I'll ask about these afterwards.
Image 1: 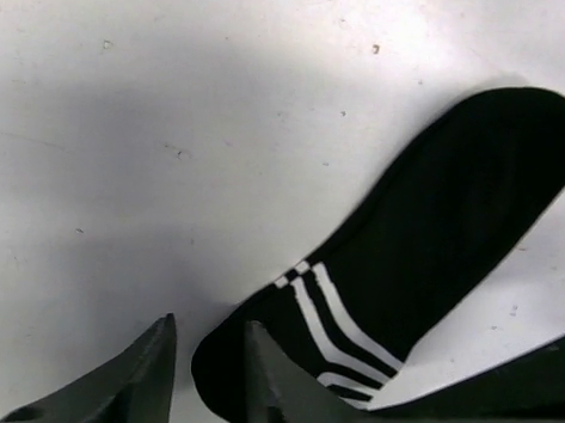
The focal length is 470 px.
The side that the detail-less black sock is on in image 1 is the right.
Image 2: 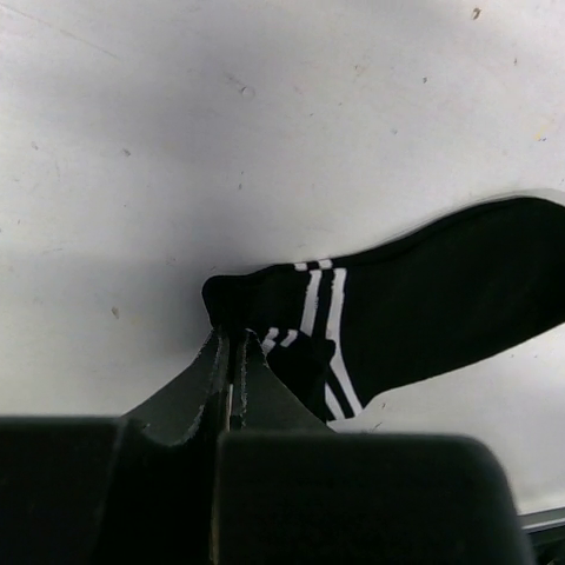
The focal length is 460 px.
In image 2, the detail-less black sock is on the right.
